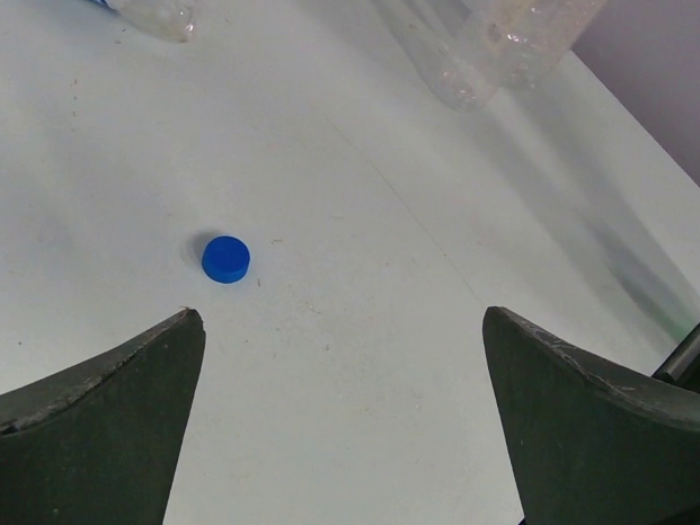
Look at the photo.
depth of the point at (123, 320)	0.281 m.
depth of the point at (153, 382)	0.111 m.
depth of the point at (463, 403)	0.337 m.
